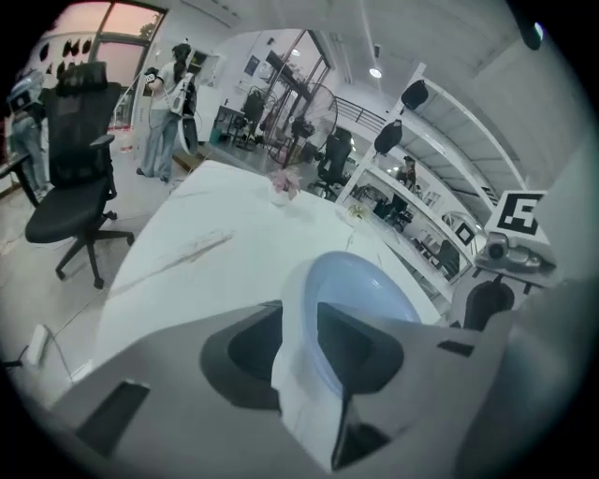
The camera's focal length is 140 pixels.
Which is the more distant of pixel (x=243, y=149) and the plate @ (x=365, y=290)? -> pixel (x=243, y=149)
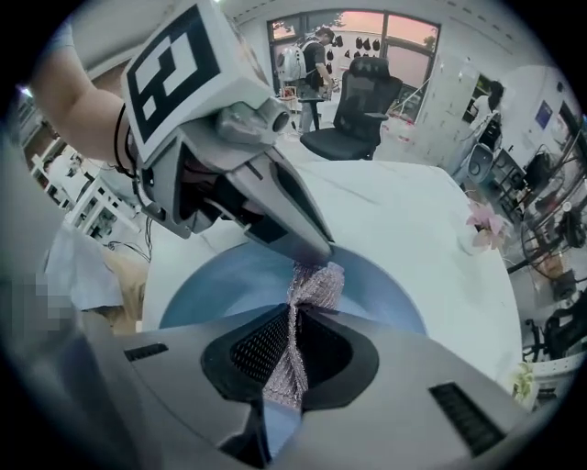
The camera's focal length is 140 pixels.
Which is the more distant of pixel (x=173, y=162) and pixel (x=376, y=253)? -> pixel (x=376, y=253)
